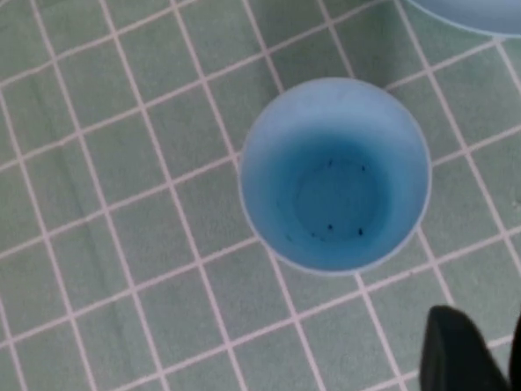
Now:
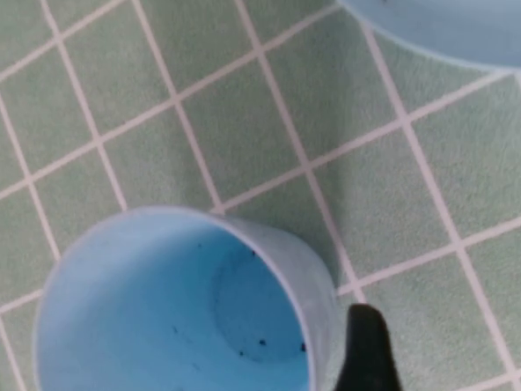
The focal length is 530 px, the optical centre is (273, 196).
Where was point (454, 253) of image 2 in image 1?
[463, 155]
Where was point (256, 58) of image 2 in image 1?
[327, 27]
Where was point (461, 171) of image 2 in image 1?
[466, 103]
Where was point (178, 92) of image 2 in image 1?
[268, 47]
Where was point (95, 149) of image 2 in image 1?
[200, 85]
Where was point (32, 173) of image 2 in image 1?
[144, 102]
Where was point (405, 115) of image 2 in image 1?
[429, 67]
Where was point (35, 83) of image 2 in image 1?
[152, 37]
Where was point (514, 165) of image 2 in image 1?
[498, 99]
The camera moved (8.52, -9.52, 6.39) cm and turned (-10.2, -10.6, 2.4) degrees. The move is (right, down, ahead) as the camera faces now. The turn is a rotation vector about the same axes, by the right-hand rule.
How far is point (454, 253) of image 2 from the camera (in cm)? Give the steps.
Same point in image 1: (463, 155)
Lens distortion: small
With the camera's turn undone = (463, 155) rotated by (10.2, 10.6, -2.4) degrees = (588, 38)
Disparity in y = 38 − 253 = -215 px
Pixels from centre = 38 − 196 = -158 px
Depth = (focal length × move down − pixels from centre × move ahead) / disparity = (530 × (-9.52) − (-158) × 6.39) / (-215) = (-5045.6 − (-1009.62)) / (-215) = -4035.98 / (-215) = 18.8 cm
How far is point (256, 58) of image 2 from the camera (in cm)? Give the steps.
Same point in image 1: (327, 27)
Lens distortion: small
With the camera's turn undone = (327, 27) rotated by (10.2, 10.6, -2.4) degrees = (428, -98)
Disparity in x = 428 − 256 = 172 px
Pixels from centre = 428 − 273 = 155 px
Depth = (focal length × move right − pixels from centre × move ahead) / disparity = (530 × 8.52 − 155 × 6.39) / 172 = (4515.6 − 990.45) / 172 = 3525.15 / 172 = 20.5 cm
